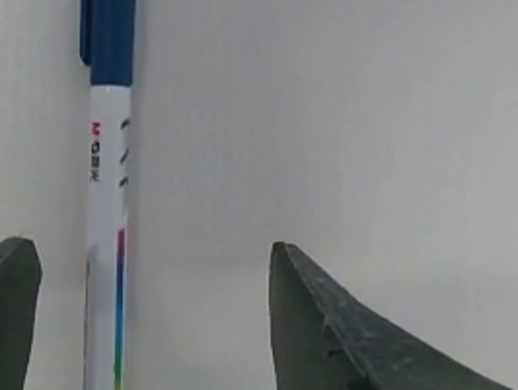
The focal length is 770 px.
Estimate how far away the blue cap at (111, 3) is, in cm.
20.0
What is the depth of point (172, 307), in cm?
20.3
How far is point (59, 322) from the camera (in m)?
0.20
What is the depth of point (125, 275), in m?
0.20
